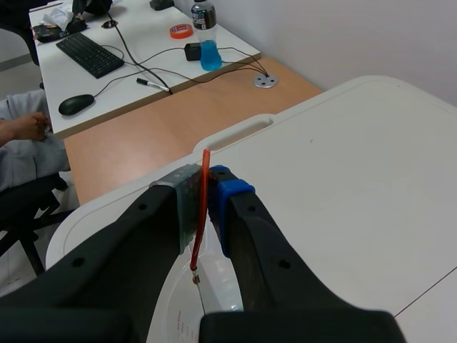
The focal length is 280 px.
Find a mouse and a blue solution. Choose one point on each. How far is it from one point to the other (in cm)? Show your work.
Mouse: pixel (70, 106), depth: about 80.7 cm
Blue solution: pixel (211, 61), depth: about 88.8 cm
Offset across the image: about 43.8 cm
Depth offset = 88.8 - 80.7 = 8.1 cm
Straight-line distance = sqrt(offset across the image^2 + depth offset^2) = sqrt(43.8^2 + 8.1^2) = 44.5 cm
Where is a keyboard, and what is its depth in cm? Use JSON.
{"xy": [83, 50], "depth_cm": 105.1}
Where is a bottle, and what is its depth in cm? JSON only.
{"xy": [203, 12], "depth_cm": 76.5}
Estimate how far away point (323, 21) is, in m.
0.675
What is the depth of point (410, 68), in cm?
55.1
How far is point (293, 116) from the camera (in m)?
0.402
